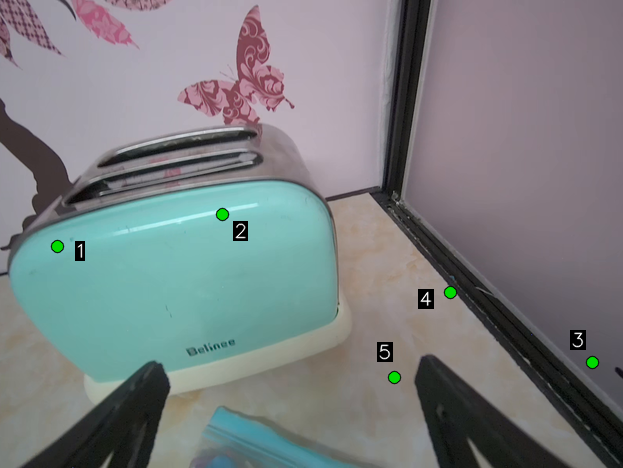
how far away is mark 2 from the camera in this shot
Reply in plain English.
Measured from the camera, mark 2 is 17.9cm away.
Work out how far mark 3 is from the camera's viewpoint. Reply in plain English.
Mark 3 sits 29.4cm from the camera.
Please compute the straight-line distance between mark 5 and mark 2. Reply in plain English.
Straight-line distance, mark 5 to mark 2: 22.3cm.
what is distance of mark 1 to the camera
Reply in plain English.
The camera is separated from mark 1 by 16.3cm.
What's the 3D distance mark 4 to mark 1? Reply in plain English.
Straight-line distance, mark 4 to mark 1: 39.0cm.
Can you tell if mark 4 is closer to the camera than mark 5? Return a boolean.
false
